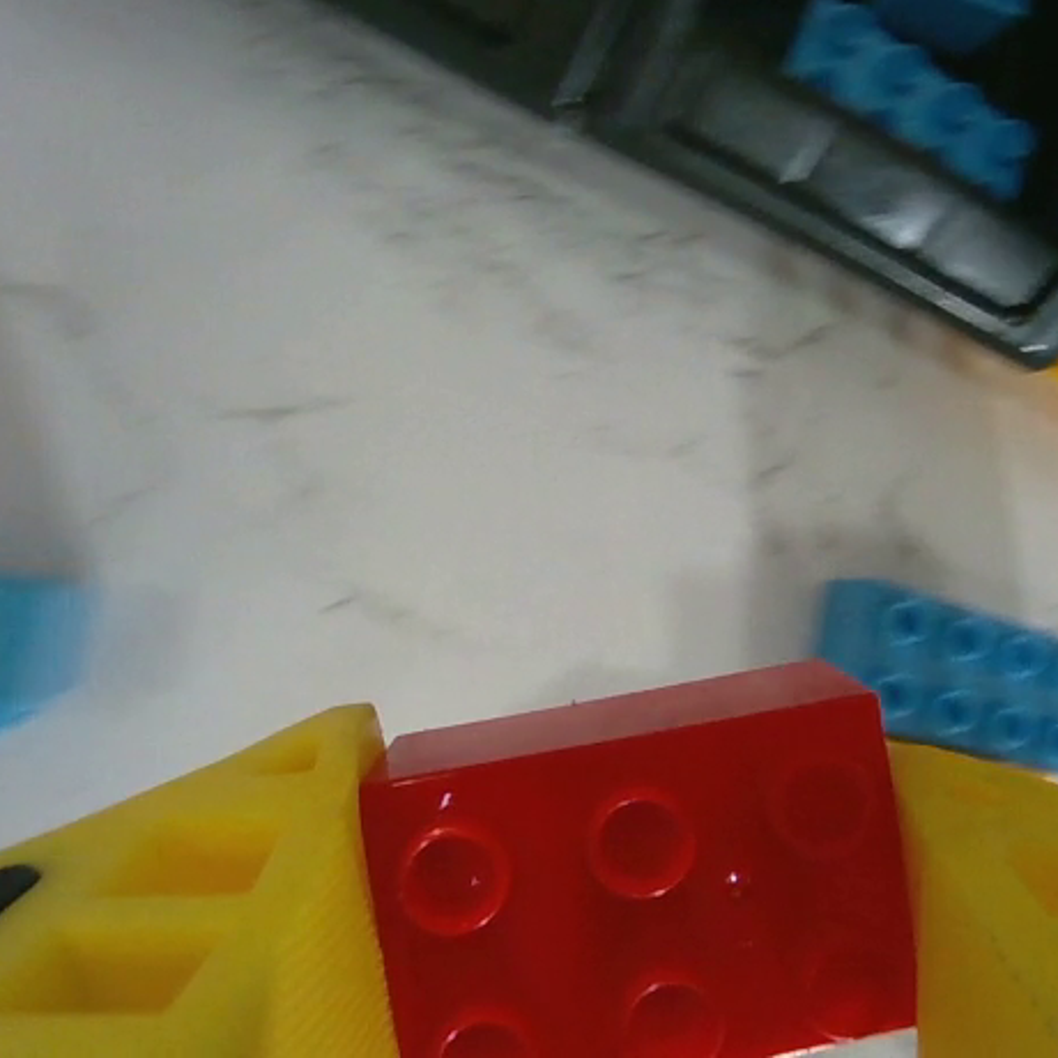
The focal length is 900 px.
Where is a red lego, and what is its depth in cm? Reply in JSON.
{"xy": [658, 872], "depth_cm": 7.7}
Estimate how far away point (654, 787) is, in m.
0.08
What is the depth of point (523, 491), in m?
0.19
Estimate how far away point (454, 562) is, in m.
0.18
